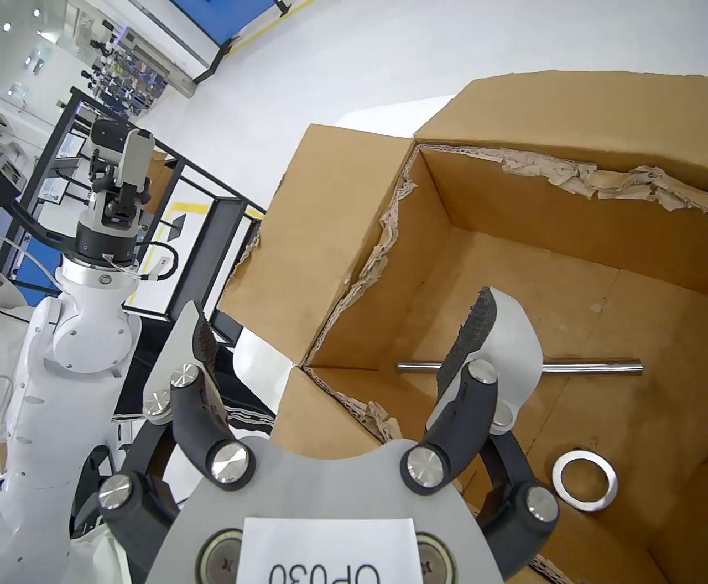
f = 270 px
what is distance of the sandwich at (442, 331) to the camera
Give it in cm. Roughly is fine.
no sandwich in this image
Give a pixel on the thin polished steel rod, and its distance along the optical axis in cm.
(592, 366), 23cm
